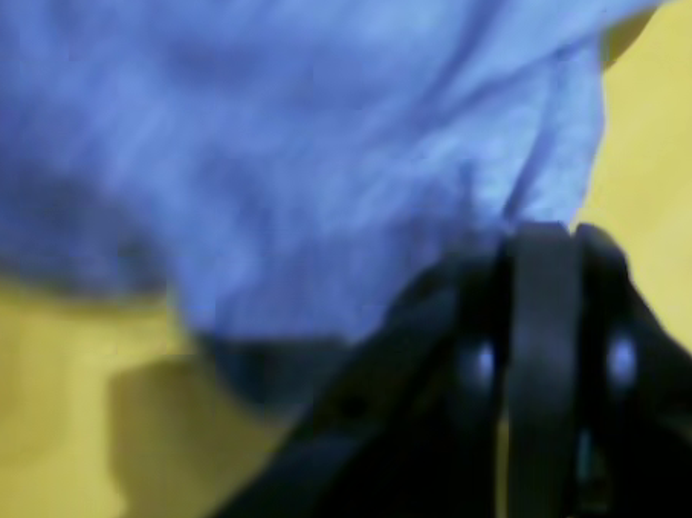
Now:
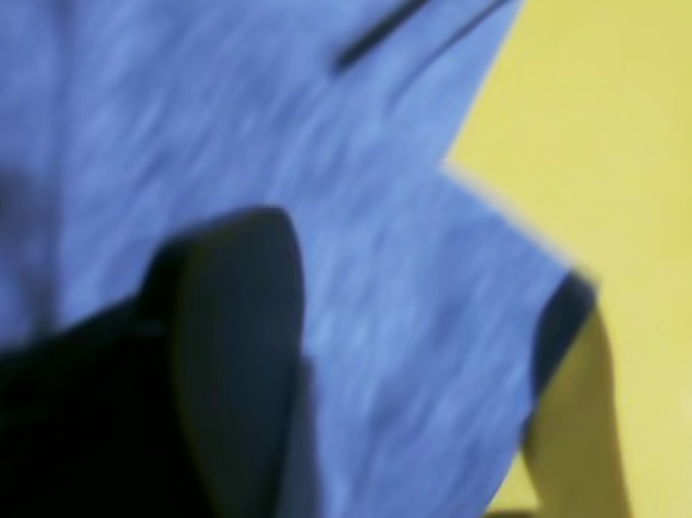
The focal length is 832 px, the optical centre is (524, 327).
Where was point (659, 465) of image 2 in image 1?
out of view
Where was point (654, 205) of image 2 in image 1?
out of view
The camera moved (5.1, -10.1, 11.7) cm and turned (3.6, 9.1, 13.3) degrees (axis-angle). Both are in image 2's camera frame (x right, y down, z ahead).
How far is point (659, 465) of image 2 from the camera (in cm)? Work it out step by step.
In image 1: out of view, so can't triangulate
Estimated depth ≈ 17.1 cm
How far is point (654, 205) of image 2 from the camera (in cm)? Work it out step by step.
In image 1: out of view, so can't triangulate
Estimated depth ≈ 18.1 cm
